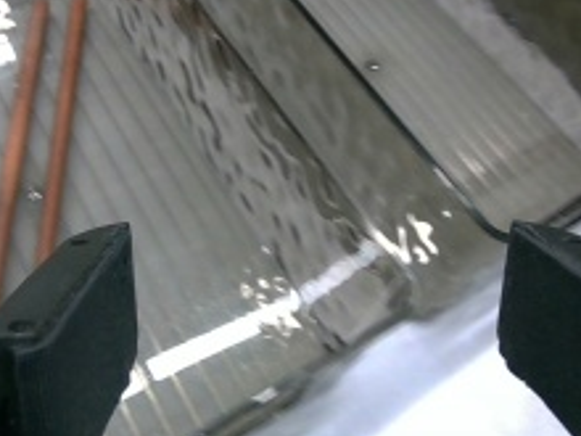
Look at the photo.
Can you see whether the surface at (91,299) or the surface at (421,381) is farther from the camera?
The surface at (421,381).
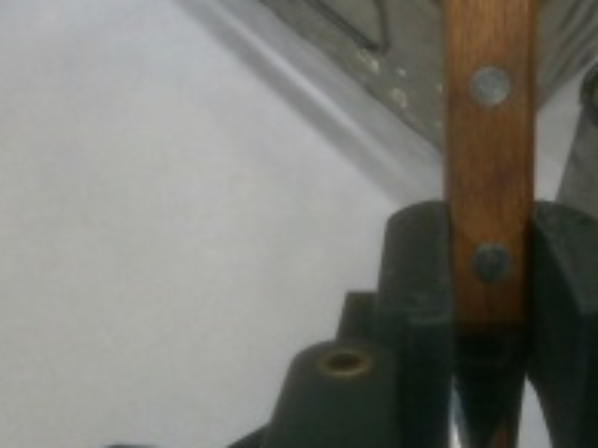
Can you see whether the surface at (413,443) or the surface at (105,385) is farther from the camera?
The surface at (105,385).
